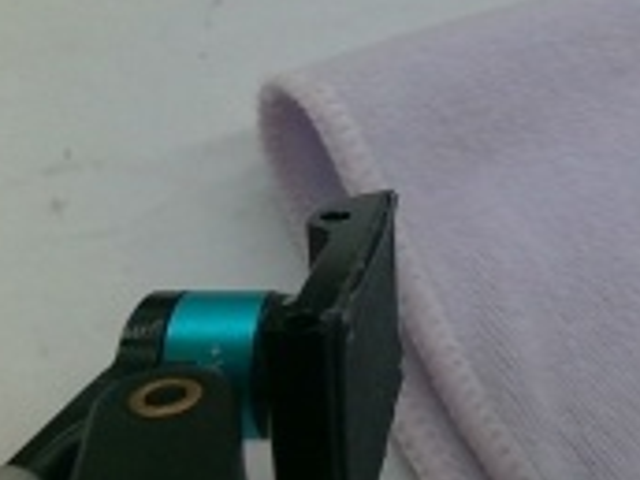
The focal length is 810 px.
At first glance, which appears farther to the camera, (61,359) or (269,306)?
(61,359)

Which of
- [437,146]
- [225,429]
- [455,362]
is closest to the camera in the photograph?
[225,429]

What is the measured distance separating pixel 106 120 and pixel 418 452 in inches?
3.61

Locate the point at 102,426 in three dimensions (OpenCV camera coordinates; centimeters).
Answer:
(-1.7, 1.5, 7.0)

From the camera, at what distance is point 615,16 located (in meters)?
0.171

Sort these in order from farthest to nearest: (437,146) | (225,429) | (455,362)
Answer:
1. (437,146)
2. (455,362)
3. (225,429)

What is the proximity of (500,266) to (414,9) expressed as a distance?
0.255ft

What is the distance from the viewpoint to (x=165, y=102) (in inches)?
6.89

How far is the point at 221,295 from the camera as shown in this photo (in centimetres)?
8.8

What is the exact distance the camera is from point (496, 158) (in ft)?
0.525

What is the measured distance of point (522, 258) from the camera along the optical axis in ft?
0.484

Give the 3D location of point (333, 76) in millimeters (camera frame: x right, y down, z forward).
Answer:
(3, -31, 156)

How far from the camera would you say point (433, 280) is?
0.138 m

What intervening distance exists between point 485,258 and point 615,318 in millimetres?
27

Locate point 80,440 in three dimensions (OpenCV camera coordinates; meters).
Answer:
(-0.020, 0.017, 0.075)

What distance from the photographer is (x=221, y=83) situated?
0.585 ft

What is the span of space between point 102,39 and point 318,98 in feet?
0.217

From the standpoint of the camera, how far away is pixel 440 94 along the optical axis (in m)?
0.159

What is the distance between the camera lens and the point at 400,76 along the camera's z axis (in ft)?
0.519

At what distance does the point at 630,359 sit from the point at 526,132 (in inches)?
2.02

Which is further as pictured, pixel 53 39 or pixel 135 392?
pixel 53 39

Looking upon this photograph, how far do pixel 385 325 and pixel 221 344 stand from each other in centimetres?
2.0
